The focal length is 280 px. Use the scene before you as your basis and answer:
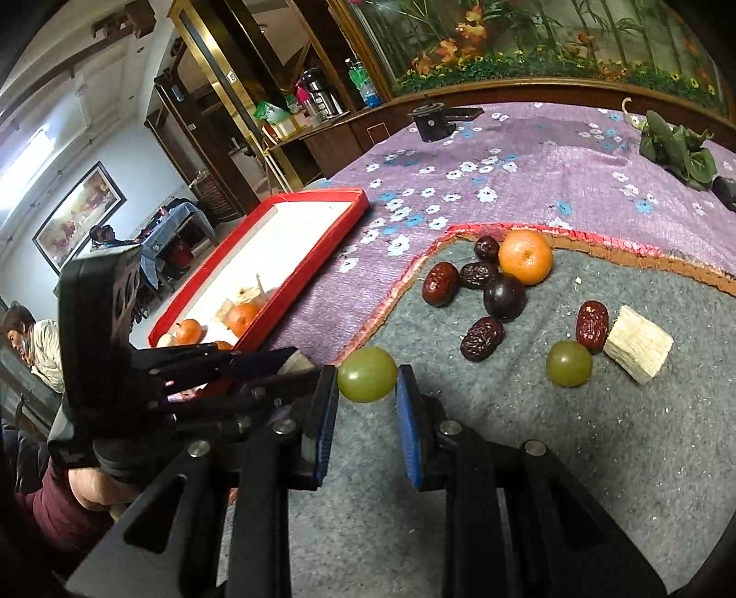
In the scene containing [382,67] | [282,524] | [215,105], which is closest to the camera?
[282,524]

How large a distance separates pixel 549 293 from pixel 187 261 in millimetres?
4044

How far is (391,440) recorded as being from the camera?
137mm

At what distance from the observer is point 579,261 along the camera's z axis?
0.152 metres

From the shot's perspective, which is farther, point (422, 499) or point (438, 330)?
point (438, 330)

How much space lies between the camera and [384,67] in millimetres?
1075

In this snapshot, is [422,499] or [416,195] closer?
[422,499]

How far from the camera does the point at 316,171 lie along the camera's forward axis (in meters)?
2.104

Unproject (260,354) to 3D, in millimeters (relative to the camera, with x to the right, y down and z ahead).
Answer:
(-73, 36, 186)

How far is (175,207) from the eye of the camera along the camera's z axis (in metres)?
2.991

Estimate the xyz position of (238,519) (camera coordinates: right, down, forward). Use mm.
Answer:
(-27, 46, 43)

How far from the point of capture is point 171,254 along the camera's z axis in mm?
3083

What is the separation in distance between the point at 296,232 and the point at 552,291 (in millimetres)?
309

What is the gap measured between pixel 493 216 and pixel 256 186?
15.613 ft

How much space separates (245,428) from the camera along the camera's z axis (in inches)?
4.52

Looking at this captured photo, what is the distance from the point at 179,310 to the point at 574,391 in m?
0.435

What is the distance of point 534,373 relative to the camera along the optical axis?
0.417 ft

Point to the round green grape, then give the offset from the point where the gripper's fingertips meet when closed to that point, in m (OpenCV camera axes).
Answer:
[366,374], offset (0.000, -0.008, -0.020)
